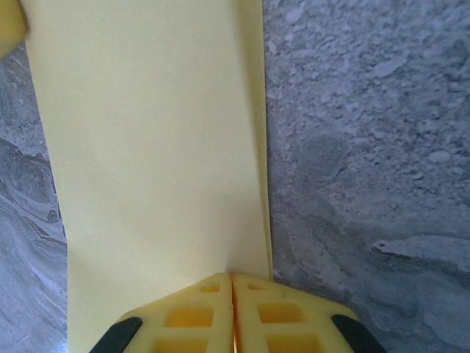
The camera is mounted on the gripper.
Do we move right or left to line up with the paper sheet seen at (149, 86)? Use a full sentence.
To reach the paper sheet, the hand has to go left.
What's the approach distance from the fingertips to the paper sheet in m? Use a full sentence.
Only counting the approach direction, the paper sheet is forward of the fingertip plane by 0.017 metres.
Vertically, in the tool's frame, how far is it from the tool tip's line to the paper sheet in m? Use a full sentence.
Viewed through the wrist-mounted camera, the paper sheet is displaced vertically from the gripper's boresight by 0.060 metres up.
